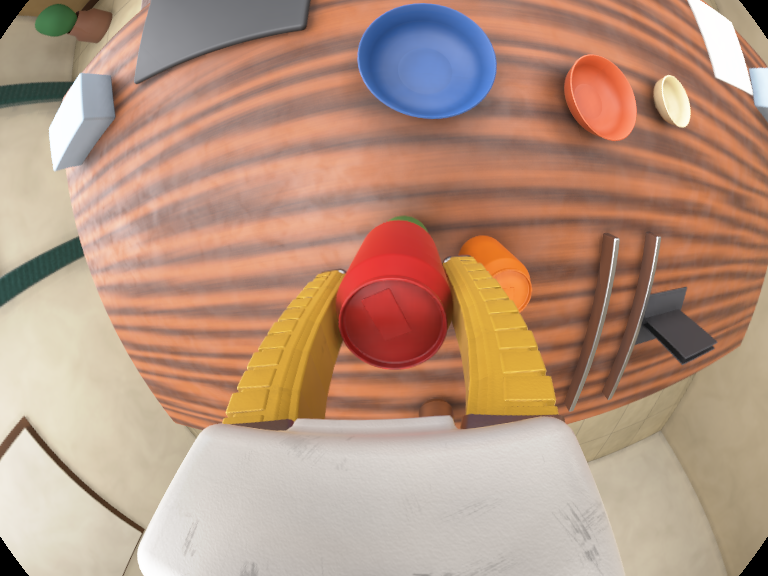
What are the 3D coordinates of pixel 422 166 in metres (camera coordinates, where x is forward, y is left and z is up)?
(0.291, -0.044, 0.138)

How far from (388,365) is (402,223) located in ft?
0.326

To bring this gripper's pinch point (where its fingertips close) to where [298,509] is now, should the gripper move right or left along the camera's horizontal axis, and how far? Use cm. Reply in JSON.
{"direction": "left", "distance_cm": 2.2}

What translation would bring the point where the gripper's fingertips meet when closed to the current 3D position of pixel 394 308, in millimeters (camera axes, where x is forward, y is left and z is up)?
(-48, 3, -10)

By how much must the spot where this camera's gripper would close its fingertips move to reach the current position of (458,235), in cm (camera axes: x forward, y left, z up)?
(15.4, -8.3, 6.3)

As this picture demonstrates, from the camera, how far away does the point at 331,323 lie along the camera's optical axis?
13.0 centimetres

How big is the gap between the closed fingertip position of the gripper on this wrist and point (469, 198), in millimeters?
193

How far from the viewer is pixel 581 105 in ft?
0.741

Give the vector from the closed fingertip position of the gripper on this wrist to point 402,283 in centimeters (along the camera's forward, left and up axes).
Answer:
(-5.2, 0.0, 0.1)

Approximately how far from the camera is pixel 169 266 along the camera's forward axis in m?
0.372

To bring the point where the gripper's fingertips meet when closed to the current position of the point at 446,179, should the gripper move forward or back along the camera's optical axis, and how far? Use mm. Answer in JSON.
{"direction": "forward", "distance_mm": 127}

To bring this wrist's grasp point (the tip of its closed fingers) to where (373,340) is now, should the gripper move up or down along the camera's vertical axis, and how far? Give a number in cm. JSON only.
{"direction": "down", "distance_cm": 2.6}

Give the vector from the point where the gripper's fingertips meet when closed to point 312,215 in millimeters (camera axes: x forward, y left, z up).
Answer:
(156, 96, 89)

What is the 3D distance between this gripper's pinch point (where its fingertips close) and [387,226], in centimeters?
4.3

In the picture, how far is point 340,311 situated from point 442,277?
0.162 feet

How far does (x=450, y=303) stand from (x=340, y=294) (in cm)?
5.2

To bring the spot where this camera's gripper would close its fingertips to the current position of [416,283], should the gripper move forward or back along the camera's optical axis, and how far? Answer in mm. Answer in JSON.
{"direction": "back", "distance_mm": 56}

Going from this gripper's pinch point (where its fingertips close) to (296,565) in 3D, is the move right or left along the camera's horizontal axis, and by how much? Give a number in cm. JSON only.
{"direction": "left", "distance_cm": 2.0}

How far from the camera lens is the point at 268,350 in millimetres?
97

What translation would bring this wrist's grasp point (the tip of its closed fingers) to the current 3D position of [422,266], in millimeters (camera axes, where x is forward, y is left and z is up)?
(-46, -9, 9)
